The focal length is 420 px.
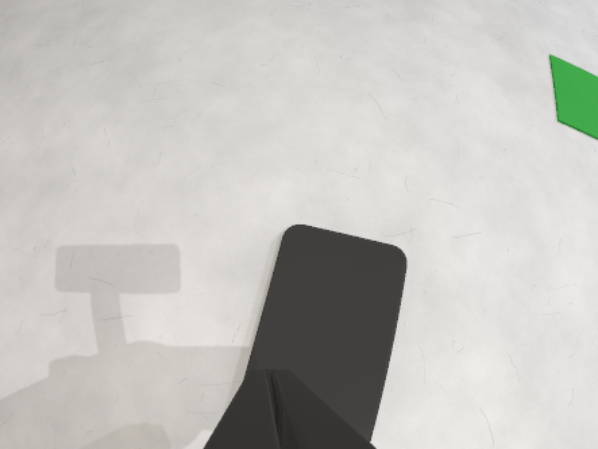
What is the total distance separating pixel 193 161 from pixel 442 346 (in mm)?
196

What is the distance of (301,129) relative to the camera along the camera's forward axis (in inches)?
11.19

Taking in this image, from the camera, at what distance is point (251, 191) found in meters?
0.26

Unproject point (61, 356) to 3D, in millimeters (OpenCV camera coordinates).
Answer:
(-145, 80, 218)

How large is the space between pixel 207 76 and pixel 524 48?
28.7 cm

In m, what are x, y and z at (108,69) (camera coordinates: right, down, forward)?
(-0.156, -0.134, 0.311)

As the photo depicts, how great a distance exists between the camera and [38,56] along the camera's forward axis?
0.32m

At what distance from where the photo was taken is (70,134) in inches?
11.17

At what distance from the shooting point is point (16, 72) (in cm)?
31.7

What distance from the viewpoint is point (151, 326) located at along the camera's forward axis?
0.749ft

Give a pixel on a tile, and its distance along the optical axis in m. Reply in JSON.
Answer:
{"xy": [590, 106], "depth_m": 0.305}

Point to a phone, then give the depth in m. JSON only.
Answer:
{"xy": [332, 318], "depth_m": 0.225}

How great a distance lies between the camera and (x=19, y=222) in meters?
0.25

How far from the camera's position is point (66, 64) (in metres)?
0.32
